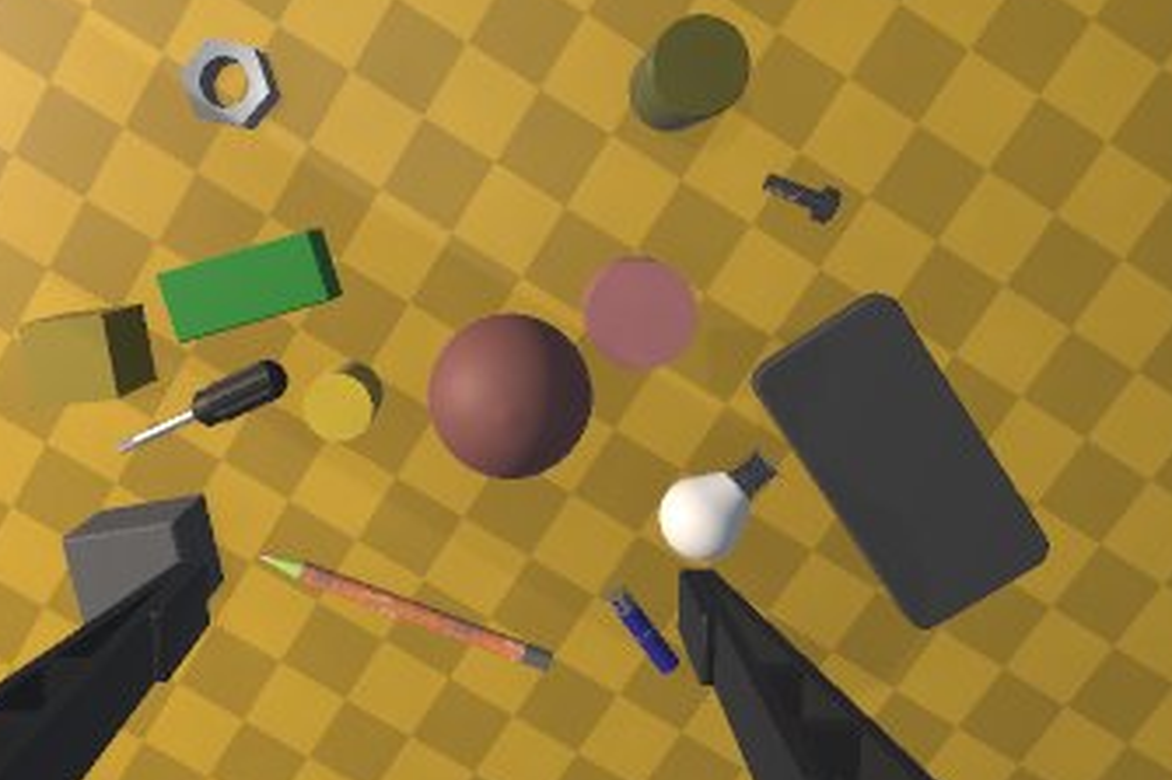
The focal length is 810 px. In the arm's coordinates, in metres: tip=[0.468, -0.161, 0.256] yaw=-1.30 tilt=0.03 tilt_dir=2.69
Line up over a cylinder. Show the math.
Cylinder: at (344, 400)
Going straight down, the gripper lands at: (490, 370)
Error right in the picture ≈ -0.063 m
Error up in the picture ≈ -0.021 m
Picture right, in the arm's axes = (cos(yaw), sin(yaw)) = (cos(-1.30), sin(-1.30)) = (0.267, -0.964)
Picture up, in the arm's axes = (-sin(yaw), cos(yaw)) = (0.964, 0.267)
Move = error right · picture right + error up · picture up = -0.063 · (0.267, -0.964) + (-0.021) · (0.964, 0.267) = (-0.037, 0.055) m
New position = tip + move = (0.468, -0.161) + (-0.037, 0.055) = (0.431, -0.106) m
Length of the move = √((-0.037)² + 0.055²) = 0.066 m
Lined up to begin with (within 0.02 m)? 0.066 ≥ 0.02, so no
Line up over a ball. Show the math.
Ball: at (509, 396)
Going straight down, the gripper lands at: (490, 370)
Error right in the picture ≈ 0.007 m
Error up in the picture ≈ -0.009 m
Picture right, in the arm's axes = (cos(yaw), sin(yaw)) = (cos(-1.30), sin(-1.30)) = (0.267, -0.964)
Picture up, in the arm's axes = (-sin(yaw), cos(yaw)) = (0.964, 0.267)
Move = error right · picture right + error up · picture up = 0.007 · (0.267, -0.964) + (-0.009) · (0.964, 0.267) = (-0.007, -0.009) m
New position = tip + move = (0.468, -0.161) + (-0.007, -0.009) = (0.461, -0.170) m
Length of the move = √((-0.007)² + (-0.009)²) = 0.011 m
Lined up to begin with (within 0.02 m)? 0.011 < 0.02, so yes
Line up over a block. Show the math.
Block: at (250, 285)
Going straight down, the gripper lands at: (490, 370)
Error right in the picture ≈ -0.101 m
Error up in the picture ≈ 0.027 m
Picture right, in the arm's axes = (cos(yaw), sin(yaw)) = (cos(-1.30), sin(-1.30)) = (0.267, -0.964)
Picture up, in the arm's axes = (-sin(yaw), cos(yaw)) = (0.964, 0.267)
Move = error right · picture right + error up · picture up = -0.101 · (0.267, -0.964) + 0.027 · (0.964, 0.267) = (-0.001, 0.105) m
New position = tip + move = (0.468, -0.161) + (-0.001, 0.105) = (0.467, -0.056) m
Length of the move = √((-0.001)² + 0.105²) = 0.105 m
Lined up to begin with (within 0.02 m)? 0.105 ≥ 0.02, so no
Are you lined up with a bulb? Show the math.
Bulb: at (711, 508)
Going straight down, the gripper lands at: (490, 370)
Error right in the picture ≈ 0.091 m
Error up in the picture ≈ -0.064 m
Picture right, in the arm's axes = (cos(yaw), sin(yaw)) = (cos(-1.30), sin(-1.30)) = (0.267, -0.964)
Picture up, in the arm's axes = (-sin(yaw), cos(yaw)) = (0.964, 0.267)
Move = error right · picture right + error up · picture up = 0.091 · (0.267, -0.964) + (-0.064) · (0.964, 0.267) = (-0.037, -0.105) m
New position = tip + move = (0.468, -0.161) + (-0.037, -0.105) = (0.431, -0.266) m
Length of the move = √((-0.037)² + (-0.105)²) = 0.111 m
Lined up (within 0.02 m)? 0.111 ≥ 0.02, so no
